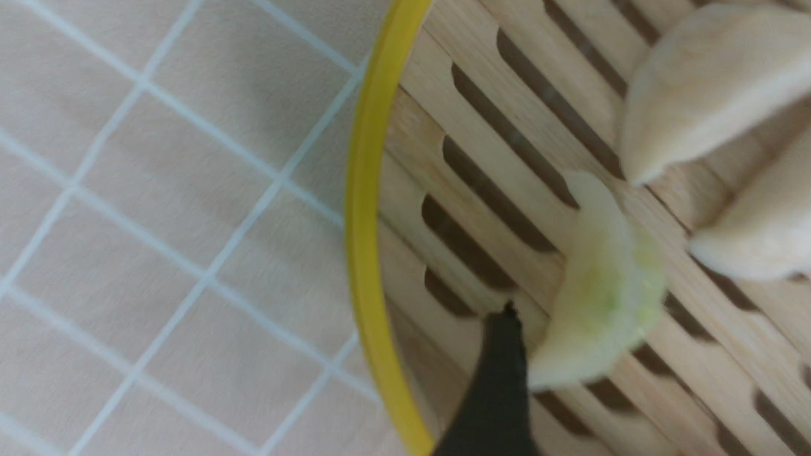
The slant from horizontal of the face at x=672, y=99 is 32°.
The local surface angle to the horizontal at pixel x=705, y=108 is 11°.
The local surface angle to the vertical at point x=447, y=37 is 88°.
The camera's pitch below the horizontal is 78°.
